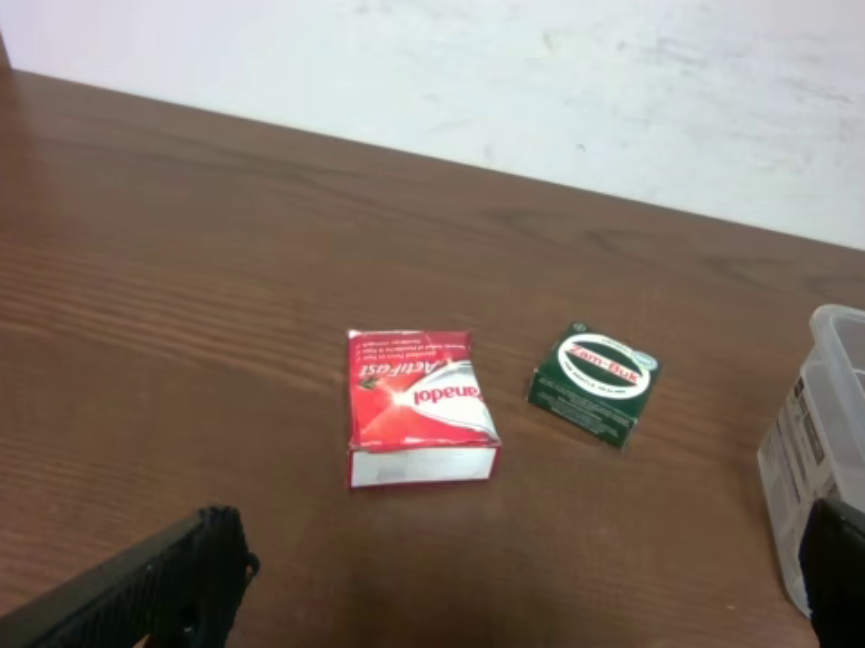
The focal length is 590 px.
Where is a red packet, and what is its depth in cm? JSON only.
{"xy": [424, 438], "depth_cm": 26.7}
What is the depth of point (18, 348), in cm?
30.7
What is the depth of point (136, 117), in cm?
55.0
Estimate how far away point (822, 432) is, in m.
0.26
